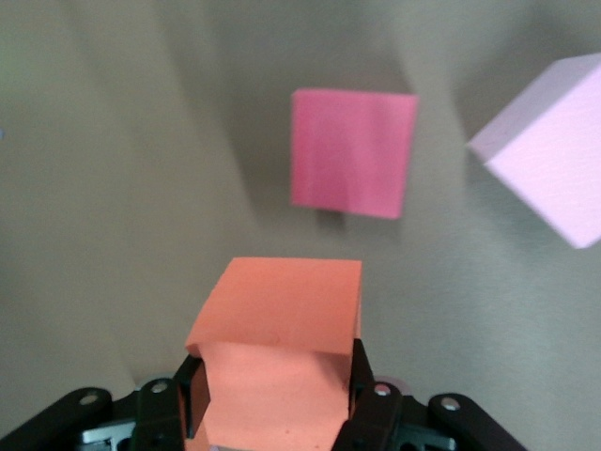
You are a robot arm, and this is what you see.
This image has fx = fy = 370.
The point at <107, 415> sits 10.6 cm from the camera.
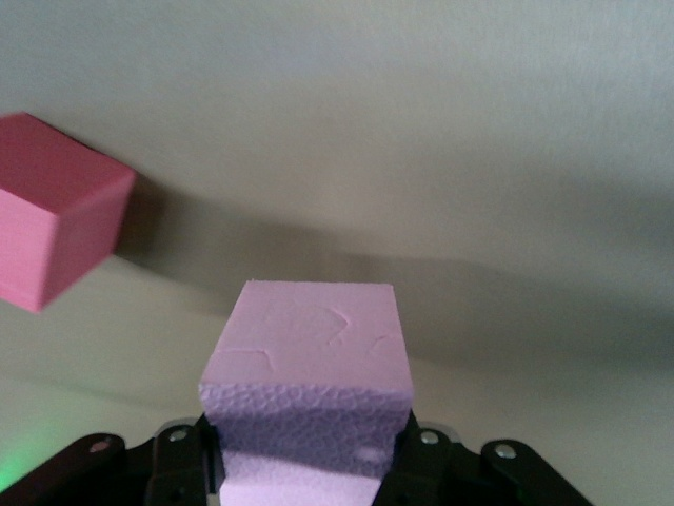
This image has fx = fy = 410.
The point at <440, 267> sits 22.0 cm from the camera.
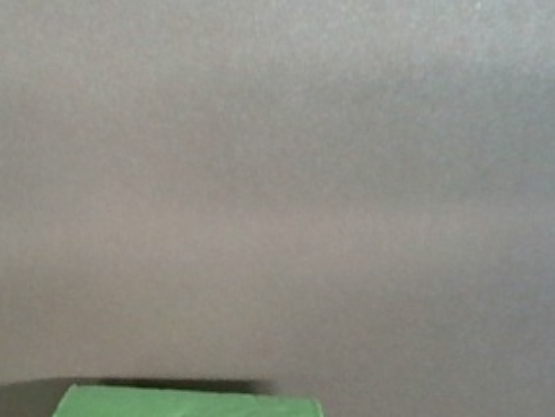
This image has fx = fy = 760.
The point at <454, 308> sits 20.1 cm from the camera.
